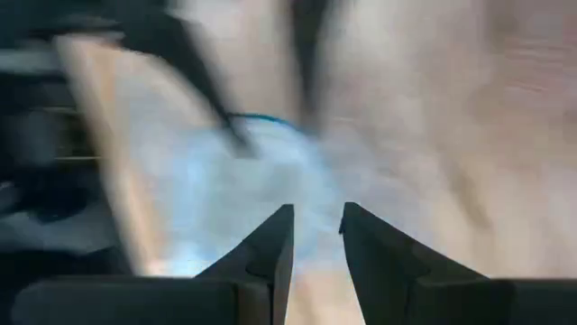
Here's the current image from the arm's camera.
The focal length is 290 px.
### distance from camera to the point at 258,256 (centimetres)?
Close to 6.5 centimetres.

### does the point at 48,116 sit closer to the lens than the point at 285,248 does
Nope.

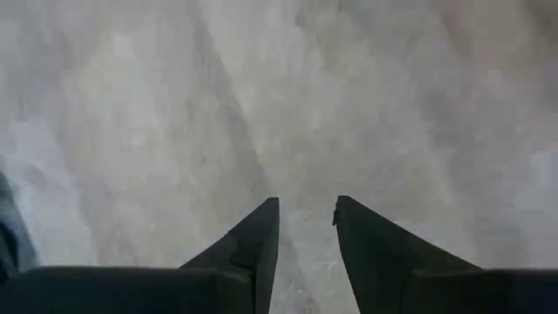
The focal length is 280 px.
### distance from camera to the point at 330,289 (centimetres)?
Close to 14.7 centimetres.

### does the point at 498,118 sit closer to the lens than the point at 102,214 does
Yep.

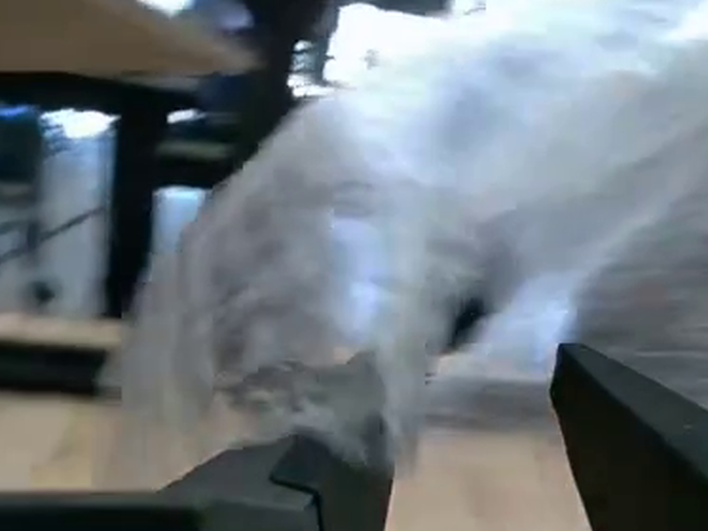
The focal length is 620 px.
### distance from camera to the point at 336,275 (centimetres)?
Close to 9.6 centimetres.

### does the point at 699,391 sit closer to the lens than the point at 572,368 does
Nope.

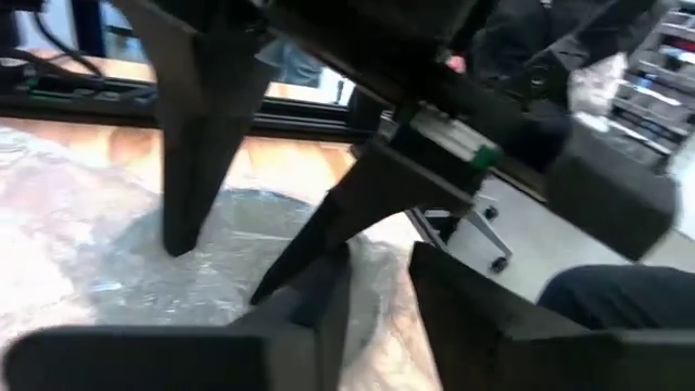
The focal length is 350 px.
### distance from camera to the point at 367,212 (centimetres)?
Close to 10.4 centimetres.

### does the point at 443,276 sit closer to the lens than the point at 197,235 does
Yep.

